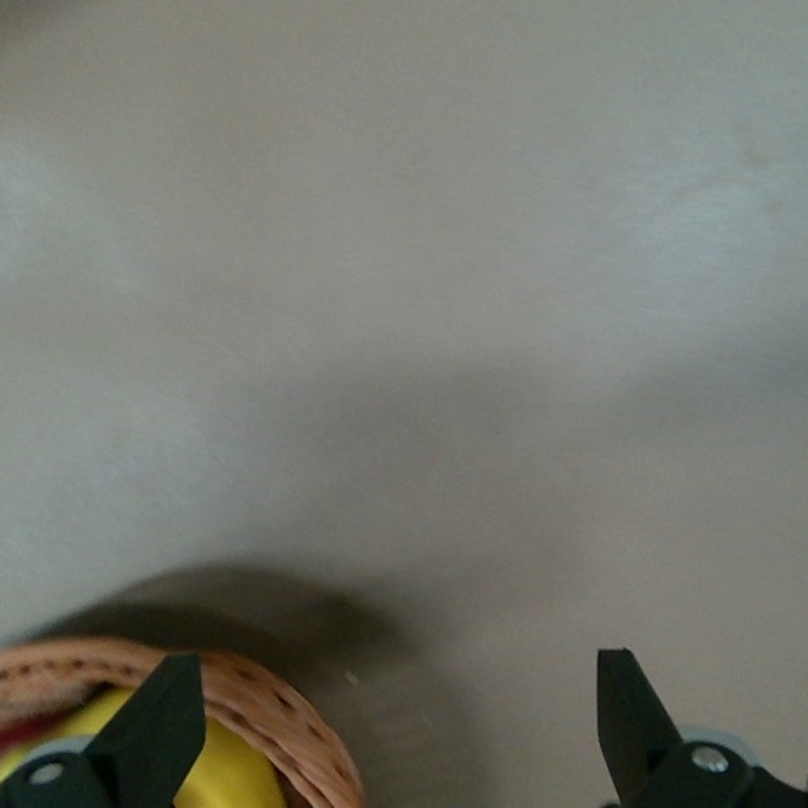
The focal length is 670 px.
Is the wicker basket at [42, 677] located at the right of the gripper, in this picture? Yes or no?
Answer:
No.
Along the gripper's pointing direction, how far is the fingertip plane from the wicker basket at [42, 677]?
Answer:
~10.8 centimetres.
